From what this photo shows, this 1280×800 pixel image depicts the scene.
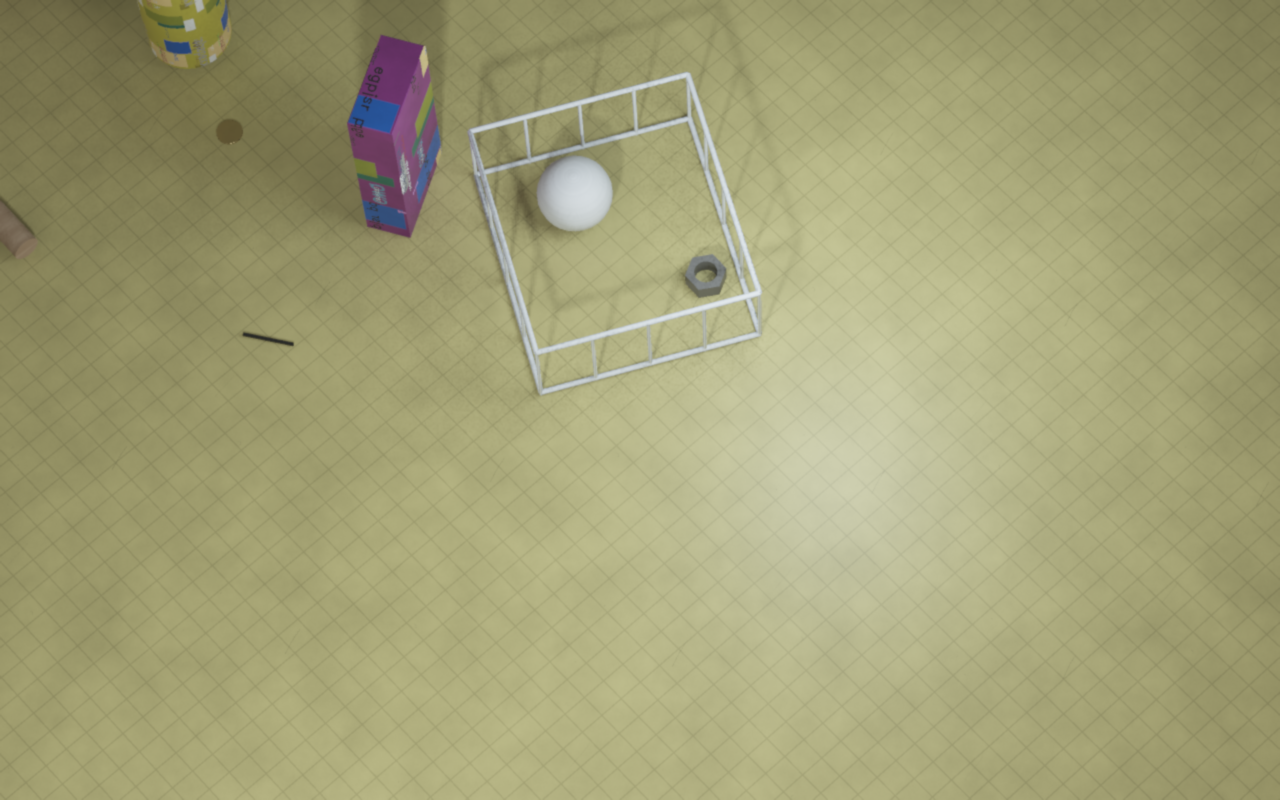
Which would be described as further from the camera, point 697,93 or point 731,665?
point 697,93

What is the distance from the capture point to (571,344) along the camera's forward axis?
3.562 meters

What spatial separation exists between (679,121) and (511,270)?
0.817ft

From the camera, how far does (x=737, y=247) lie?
12.112 ft

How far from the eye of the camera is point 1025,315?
3656 mm

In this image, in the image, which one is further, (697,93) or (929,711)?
(697,93)

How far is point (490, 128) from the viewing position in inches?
143.80

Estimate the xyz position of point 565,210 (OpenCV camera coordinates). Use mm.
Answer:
(-65, -165, 3653)

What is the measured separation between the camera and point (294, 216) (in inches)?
146.35

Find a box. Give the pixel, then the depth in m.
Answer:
(395, 135), 3.539 m

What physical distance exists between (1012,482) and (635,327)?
351mm

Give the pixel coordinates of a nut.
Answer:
(705,286)

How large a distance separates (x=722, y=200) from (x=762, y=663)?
1.365 feet

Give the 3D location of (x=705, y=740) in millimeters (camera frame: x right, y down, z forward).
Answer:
(55, 285, 3503)

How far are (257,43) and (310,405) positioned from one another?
0.365 m

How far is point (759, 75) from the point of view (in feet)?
12.343

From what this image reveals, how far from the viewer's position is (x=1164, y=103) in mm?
3738

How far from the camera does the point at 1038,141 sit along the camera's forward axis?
12.226 ft
